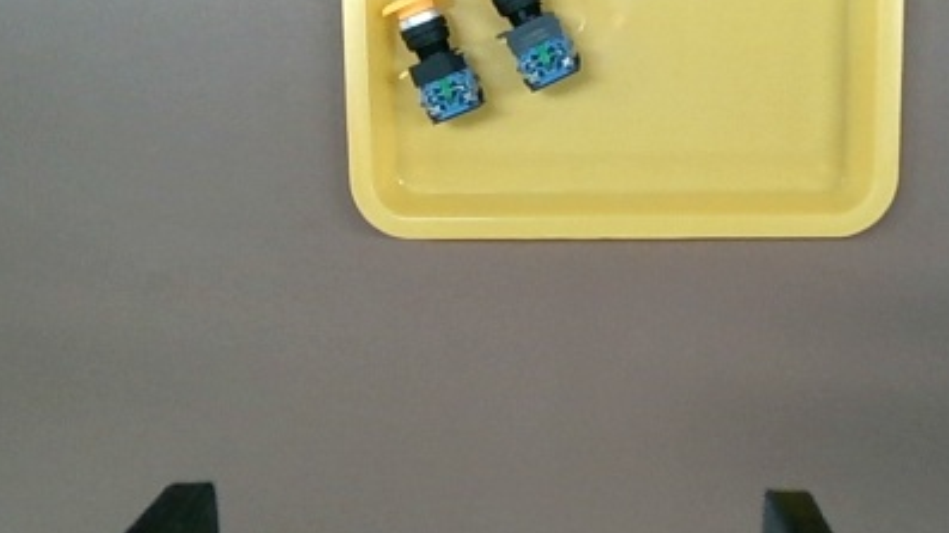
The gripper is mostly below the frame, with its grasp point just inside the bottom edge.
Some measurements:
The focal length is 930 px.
**Question:** how far left or right do the fingers have to go to be in line with the yellow tray at (x=749, y=123)
(Unit: inches)
**Answer:** 5.3 inches to the right

**Question:** Gripper-frame vertical error to the yellow tray at (x=749, y=123) (inches)?
**Answer:** 1.7 inches up

**Question:** Estimate how much forward motion is left before the fingertips draw even with the yellow tray at (x=749, y=123). (Unit: inches)
**Answer:** roughly 16.8 inches

